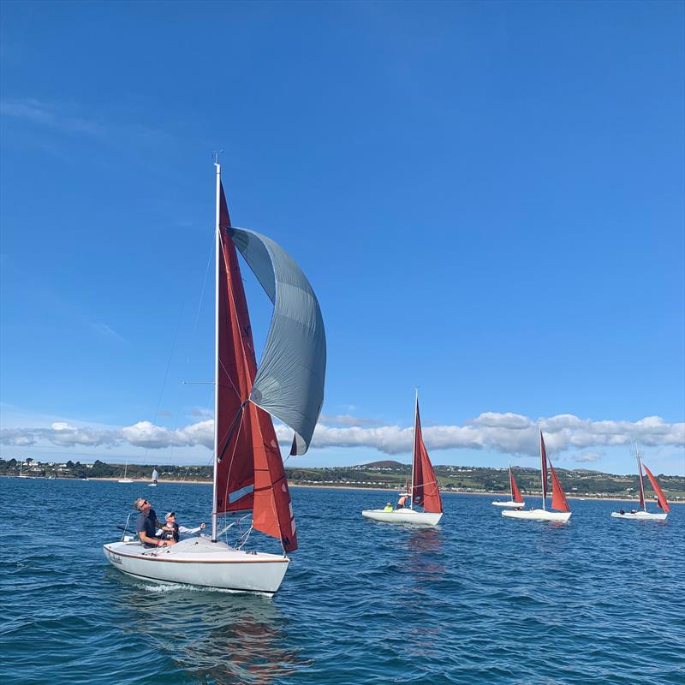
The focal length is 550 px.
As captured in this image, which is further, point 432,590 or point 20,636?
point 432,590

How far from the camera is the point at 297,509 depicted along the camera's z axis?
78125 millimetres

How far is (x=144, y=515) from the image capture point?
65.2ft

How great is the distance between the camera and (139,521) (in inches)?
780

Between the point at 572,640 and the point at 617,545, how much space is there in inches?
1291

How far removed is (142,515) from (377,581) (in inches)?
380

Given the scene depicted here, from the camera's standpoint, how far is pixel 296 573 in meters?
23.3

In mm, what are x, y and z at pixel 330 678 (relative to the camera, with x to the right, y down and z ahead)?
(-244, 7081, 11500)

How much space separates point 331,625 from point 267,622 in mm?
1802

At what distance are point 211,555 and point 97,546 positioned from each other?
47.8ft

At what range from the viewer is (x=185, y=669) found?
11.7 meters

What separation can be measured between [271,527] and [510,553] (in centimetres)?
2138

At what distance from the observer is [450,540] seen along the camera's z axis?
39719 millimetres

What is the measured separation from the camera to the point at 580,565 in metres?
29.9

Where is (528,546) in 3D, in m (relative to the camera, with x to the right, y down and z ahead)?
(13.08, 14.35, 38.34)

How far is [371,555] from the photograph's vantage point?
30266 millimetres

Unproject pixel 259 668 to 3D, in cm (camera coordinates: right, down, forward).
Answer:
(-180, 709, 1188)

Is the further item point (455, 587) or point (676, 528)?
point (676, 528)

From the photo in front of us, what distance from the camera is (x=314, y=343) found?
16969mm

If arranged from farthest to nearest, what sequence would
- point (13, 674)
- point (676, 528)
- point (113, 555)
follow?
point (676, 528) > point (113, 555) > point (13, 674)

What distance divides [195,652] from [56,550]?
17581 millimetres

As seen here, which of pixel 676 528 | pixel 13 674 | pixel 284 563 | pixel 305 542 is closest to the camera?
pixel 13 674
